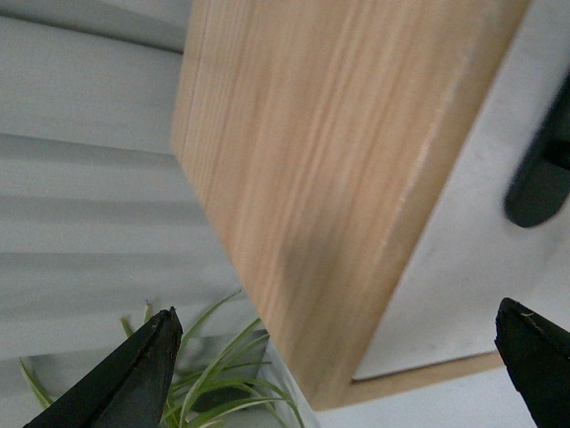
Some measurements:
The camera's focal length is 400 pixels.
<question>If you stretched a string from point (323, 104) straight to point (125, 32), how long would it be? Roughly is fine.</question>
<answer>Taking depth into account, point (323, 104) and point (125, 32) are 260 mm apart.</answer>
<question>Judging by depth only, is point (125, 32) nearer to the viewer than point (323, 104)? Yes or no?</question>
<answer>no</answer>
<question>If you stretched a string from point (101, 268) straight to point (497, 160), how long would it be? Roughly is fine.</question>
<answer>The distance separating point (101, 268) and point (497, 160) is roughly 406 mm.</answer>
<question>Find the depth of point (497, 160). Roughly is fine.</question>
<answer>Point (497, 160) sits 103 mm from the camera.</answer>
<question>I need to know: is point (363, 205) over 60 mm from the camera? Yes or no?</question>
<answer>yes</answer>
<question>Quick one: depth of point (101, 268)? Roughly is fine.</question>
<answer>From the lens, point (101, 268) is about 416 mm away.</answer>
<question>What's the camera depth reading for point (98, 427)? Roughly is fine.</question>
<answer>The camera sees point (98, 427) at a depth of 66 mm.</answer>
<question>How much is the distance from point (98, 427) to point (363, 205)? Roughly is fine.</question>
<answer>A straight line from point (98, 427) to point (363, 205) would be 78 mm long.</answer>
